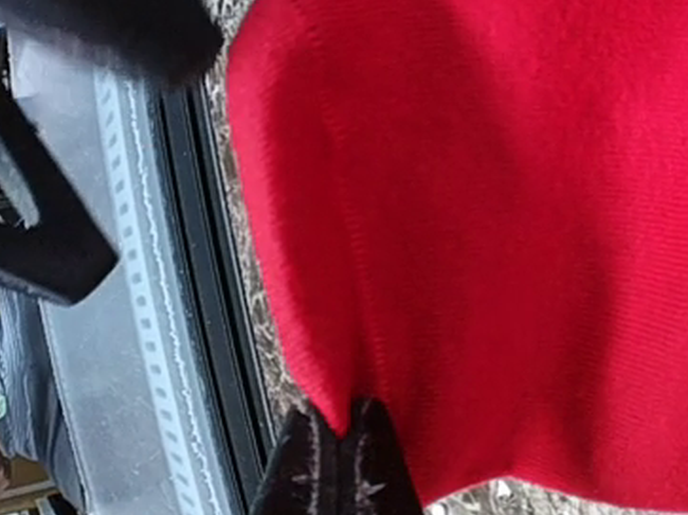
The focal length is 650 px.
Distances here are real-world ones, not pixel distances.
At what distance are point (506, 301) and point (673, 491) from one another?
0.04 metres

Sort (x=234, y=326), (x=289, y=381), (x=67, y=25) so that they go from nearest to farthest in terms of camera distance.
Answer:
(x=67, y=25) → (x=289, y=381) → (x=234, y=326)

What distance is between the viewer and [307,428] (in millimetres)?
72

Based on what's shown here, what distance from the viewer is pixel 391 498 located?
0.06 metres

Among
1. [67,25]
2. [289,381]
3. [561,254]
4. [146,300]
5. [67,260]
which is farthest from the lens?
[146,300]

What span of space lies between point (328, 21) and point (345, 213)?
0.077 ft

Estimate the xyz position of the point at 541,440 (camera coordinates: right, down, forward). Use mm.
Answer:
(31, 29, 96)

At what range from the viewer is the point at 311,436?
2.78 inches

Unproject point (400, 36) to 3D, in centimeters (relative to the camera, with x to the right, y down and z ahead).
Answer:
(0.7, -2.7, 7.5)

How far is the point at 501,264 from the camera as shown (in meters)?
0.09

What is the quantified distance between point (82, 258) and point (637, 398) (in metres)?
0.09

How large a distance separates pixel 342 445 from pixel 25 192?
0.251ft

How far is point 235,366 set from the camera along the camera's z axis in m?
0.22

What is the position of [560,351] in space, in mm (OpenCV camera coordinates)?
(31, 14, 90)

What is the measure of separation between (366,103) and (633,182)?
0.04 meters

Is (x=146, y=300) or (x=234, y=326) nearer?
(x=234, y=326)

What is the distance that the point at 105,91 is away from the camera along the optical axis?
29.0 centimetres

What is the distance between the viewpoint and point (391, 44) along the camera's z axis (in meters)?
0.07

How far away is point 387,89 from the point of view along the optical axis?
77 mm

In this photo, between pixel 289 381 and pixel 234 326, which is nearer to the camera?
pixel 289 381

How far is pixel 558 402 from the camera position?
92 millimetres

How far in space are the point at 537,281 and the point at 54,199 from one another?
8.5 cm

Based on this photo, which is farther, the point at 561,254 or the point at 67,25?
the point at 561,254
